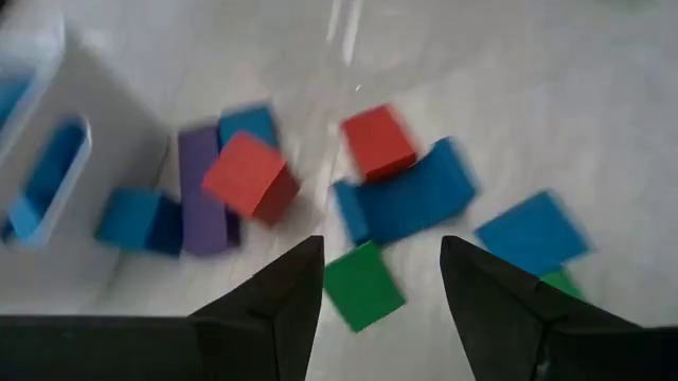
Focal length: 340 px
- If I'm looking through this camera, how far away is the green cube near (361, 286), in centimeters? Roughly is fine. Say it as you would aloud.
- Fifteen centimetres
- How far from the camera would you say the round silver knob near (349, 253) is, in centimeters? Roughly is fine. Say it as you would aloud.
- Not in this picture
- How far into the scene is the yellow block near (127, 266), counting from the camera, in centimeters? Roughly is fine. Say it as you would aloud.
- Not in frame
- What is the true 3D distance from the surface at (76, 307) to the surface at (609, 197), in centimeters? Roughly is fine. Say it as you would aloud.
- Twenty-seven centimetres
